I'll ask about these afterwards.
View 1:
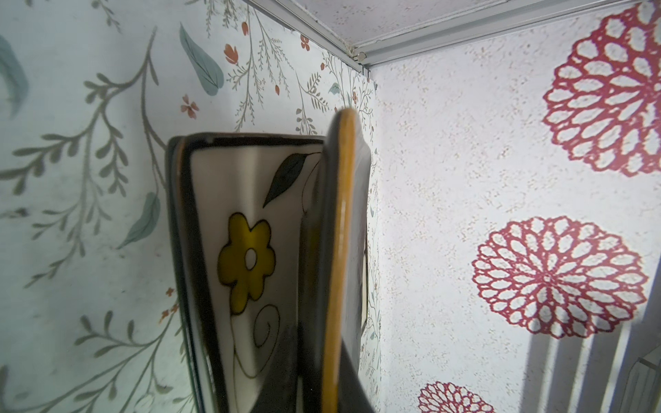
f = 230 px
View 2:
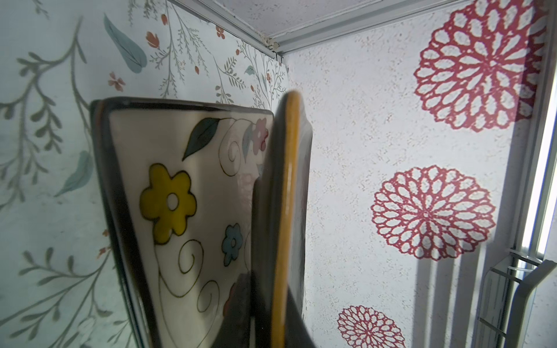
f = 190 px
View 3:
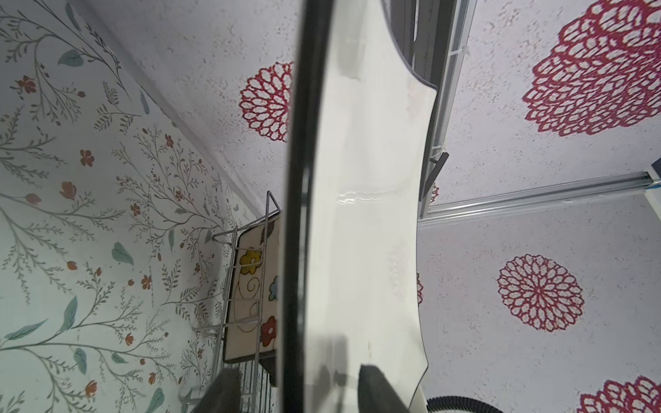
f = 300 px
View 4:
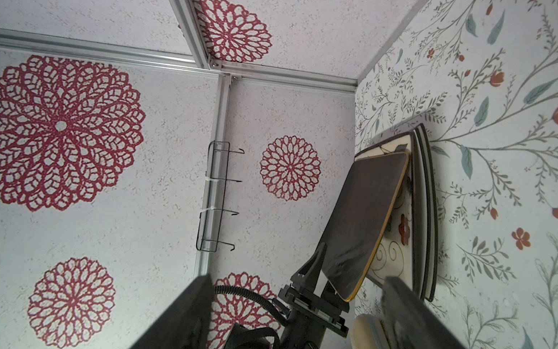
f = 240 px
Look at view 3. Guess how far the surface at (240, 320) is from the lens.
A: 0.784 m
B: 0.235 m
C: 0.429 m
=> C
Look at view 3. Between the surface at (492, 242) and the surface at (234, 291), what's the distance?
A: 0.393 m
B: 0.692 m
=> B
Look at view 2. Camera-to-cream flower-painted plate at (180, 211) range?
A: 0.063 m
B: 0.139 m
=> B
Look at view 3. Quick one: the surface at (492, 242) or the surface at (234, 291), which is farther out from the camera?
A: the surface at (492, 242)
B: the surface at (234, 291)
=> A
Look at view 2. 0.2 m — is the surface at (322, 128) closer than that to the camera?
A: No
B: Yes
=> A
